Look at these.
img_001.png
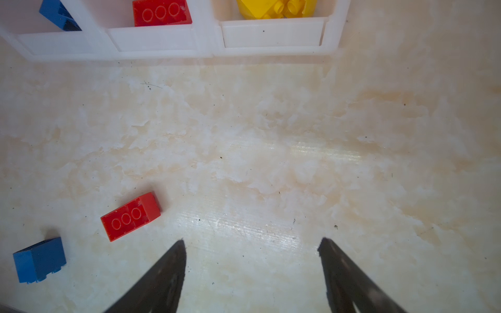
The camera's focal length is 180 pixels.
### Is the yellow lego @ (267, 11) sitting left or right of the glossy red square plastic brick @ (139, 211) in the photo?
Right

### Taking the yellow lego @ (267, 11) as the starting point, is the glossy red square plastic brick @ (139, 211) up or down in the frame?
Down

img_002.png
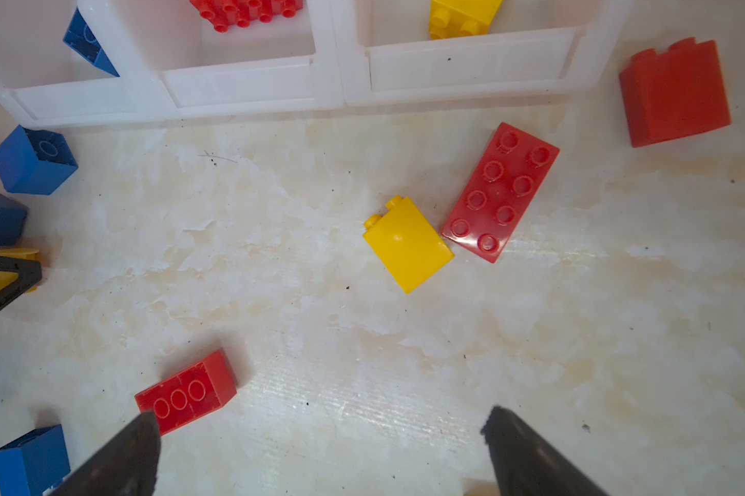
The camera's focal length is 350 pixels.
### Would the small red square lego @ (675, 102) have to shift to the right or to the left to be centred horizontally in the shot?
Left

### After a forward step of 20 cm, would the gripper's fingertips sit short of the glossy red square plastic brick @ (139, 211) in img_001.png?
No

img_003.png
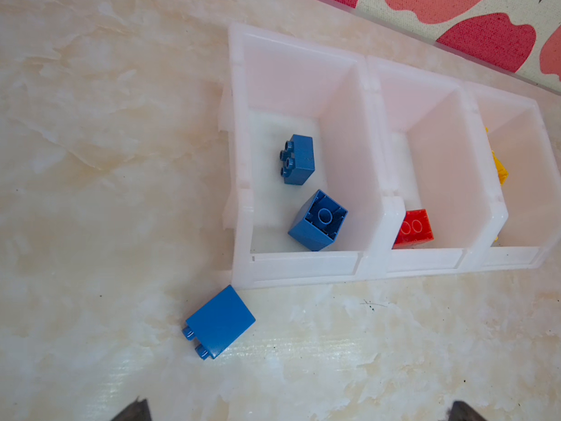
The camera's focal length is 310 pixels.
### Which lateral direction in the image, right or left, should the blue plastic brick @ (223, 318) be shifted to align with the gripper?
Right

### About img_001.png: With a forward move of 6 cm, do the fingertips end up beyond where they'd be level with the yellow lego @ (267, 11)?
No

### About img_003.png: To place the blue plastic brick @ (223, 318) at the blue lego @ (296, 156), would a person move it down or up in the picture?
Up

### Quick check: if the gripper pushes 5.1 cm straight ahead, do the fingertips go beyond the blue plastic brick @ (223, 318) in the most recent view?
No

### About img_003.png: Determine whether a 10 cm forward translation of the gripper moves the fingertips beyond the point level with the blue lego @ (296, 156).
No

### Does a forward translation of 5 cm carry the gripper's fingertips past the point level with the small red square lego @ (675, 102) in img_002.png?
No

